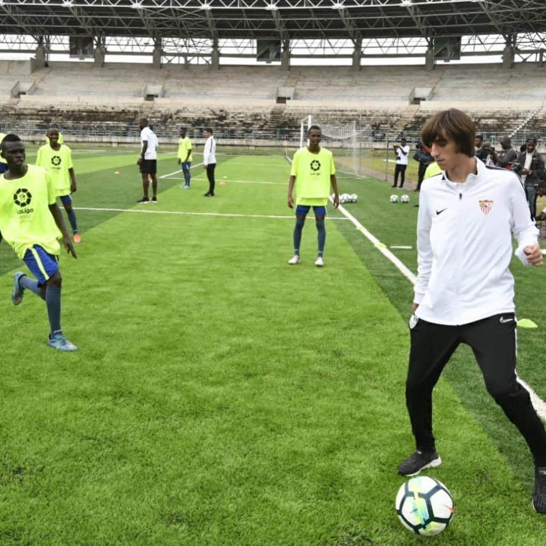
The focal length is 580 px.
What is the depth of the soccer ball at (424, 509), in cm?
299.4
